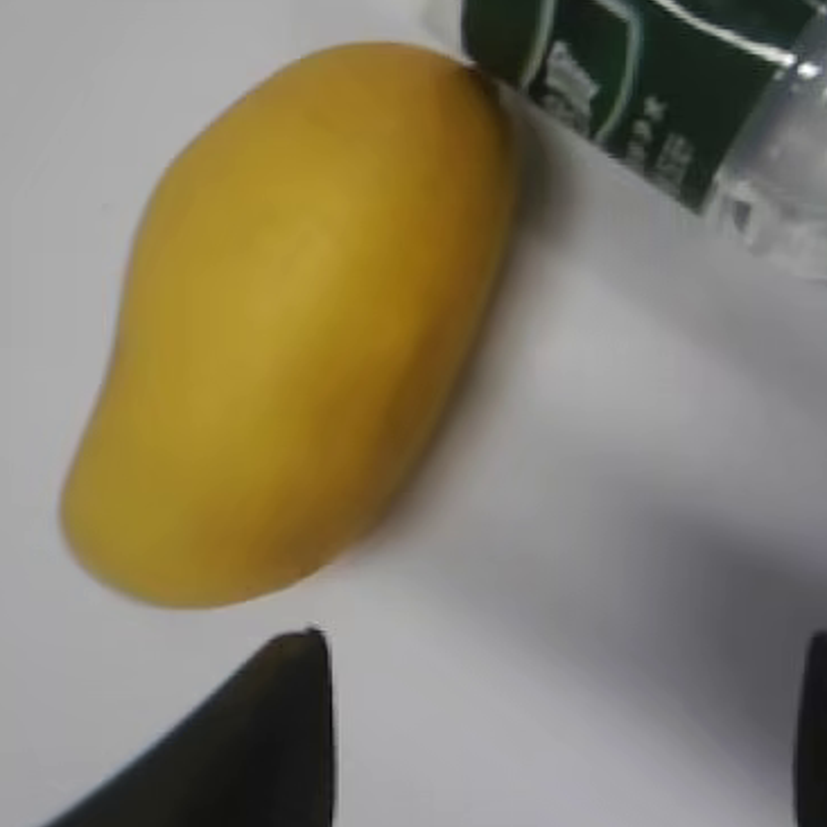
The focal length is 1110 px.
[request] If someone named the wrong side of the bottle near (769, 62) for the mango near (321, 240) from the camera's view, which side would the error say: left or right?
[reply] Right.
[request] Which side of the image has the bottle near (769, 62) in it, right or left?
[reply] Right.
